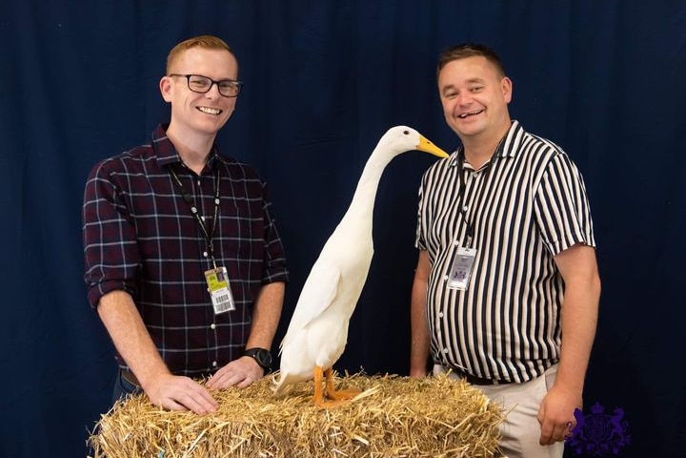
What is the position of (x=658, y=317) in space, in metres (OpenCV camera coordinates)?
(1.06, 0.30, 2.14)

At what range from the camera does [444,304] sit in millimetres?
1714

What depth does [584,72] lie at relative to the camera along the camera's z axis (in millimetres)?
2150

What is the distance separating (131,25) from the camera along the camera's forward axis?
2100mm

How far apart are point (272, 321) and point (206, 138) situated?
53cm

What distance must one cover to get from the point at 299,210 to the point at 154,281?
2.40ft

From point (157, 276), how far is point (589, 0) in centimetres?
165

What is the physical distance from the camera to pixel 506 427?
1.67 m

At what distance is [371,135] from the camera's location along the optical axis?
2.20 metres

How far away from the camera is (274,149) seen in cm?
222

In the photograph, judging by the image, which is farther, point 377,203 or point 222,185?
point 377,203

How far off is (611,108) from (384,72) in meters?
0.78

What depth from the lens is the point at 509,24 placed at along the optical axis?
2.17m

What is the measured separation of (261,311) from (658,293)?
52.7 inches

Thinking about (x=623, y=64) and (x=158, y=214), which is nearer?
(x=158, y=214)

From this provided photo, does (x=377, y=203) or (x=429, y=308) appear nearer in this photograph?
(x=429, y=308)

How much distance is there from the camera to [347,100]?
7.28 feet

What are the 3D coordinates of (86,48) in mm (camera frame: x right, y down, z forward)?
(-842, -592, 2082)

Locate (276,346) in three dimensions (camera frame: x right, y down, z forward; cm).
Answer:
(-23, 41, 222)

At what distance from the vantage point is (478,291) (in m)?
1.67

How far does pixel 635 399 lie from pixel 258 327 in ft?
4.38
